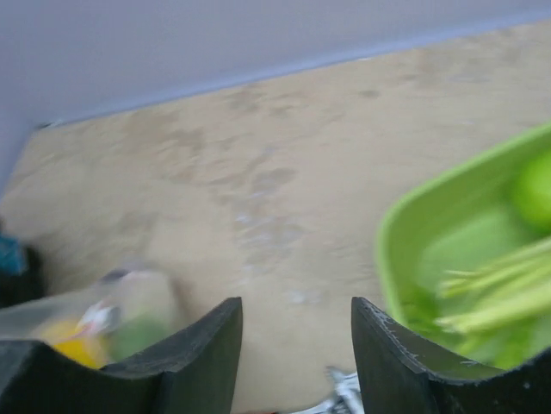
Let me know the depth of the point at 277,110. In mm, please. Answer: 557 millimeters
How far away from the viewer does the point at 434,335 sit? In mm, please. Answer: 307 millimeters
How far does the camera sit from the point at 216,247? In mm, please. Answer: 488 millimeters
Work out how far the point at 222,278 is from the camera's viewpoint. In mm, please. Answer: 463 millimeters
